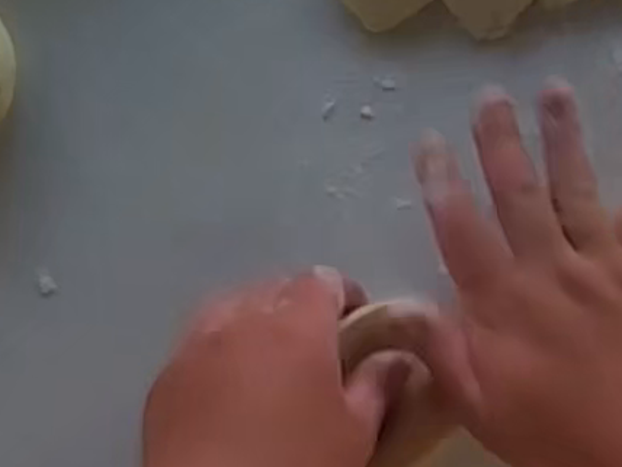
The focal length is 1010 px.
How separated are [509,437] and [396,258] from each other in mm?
95

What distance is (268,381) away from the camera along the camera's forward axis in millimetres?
351

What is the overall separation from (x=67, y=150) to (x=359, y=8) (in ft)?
0.448

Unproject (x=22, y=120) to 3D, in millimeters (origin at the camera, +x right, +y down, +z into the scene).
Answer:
(-120, -47, 429)

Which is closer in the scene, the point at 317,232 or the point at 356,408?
the point at 356,408

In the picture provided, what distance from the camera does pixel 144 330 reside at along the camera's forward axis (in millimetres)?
437

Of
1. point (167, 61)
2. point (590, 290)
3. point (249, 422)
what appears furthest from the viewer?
point (167, 61)

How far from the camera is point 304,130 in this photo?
0.437 m

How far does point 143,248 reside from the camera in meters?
0.435

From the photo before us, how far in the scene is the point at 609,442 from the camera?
1.198 ft

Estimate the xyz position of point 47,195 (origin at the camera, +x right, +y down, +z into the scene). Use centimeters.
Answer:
(-11.1, -1.6, 43.4)

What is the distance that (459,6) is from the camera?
429 millimetres

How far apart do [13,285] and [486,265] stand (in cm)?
20.1

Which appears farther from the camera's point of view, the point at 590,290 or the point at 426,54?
the point at 426,54

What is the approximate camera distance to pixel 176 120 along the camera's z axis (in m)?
0.433

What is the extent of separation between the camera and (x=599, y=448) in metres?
0.367

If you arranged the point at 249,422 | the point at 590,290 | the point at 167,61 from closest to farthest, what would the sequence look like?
the point at 249,422
the point at 590,290
the point at 167,61

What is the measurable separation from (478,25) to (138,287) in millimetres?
184

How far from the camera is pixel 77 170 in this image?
1.414 ft

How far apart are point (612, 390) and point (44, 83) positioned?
25.9 cm

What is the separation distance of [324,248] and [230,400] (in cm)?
10.8

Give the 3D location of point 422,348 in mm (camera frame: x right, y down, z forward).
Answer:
(43, 45, 394)

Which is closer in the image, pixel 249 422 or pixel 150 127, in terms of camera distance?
pixel 249 422
